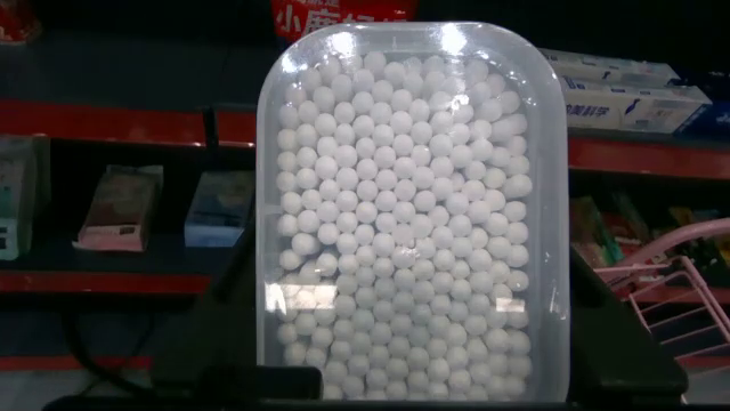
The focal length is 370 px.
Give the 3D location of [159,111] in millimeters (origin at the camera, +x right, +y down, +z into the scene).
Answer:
(-219, -102, 402)

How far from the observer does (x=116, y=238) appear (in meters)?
0.744

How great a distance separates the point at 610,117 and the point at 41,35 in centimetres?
73.3

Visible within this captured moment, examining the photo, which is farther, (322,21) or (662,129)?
(662,129)

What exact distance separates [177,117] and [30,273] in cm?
58.9

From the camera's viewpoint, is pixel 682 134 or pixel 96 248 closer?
pixel 682 134

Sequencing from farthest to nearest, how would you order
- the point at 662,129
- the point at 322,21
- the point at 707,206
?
1. the point at 707,206
2. the point at 662,129
3. the point at 322,21

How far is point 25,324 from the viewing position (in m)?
1.088

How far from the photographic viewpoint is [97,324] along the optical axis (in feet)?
3.406

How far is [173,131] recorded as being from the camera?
16.36 inches

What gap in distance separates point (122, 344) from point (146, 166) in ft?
1.750

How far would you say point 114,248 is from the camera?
74.6cm

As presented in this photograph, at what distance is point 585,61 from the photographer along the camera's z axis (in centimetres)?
48.8

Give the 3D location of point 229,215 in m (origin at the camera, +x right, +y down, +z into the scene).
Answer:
(-0.278, 0.021, 0.786)

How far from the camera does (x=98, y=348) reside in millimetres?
1008

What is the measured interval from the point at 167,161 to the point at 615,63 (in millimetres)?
865

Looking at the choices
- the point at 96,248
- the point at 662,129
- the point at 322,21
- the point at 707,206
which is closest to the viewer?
the point at 322,21

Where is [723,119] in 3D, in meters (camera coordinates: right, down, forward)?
(0.478, -0.114, 0.486)

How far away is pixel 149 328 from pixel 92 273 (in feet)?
1.257

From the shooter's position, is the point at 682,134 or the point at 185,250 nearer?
the point at 682,134

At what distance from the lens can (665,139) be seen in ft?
1.596

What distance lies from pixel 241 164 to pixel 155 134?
447 mm

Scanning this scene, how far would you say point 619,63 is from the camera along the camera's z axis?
49.9 cm
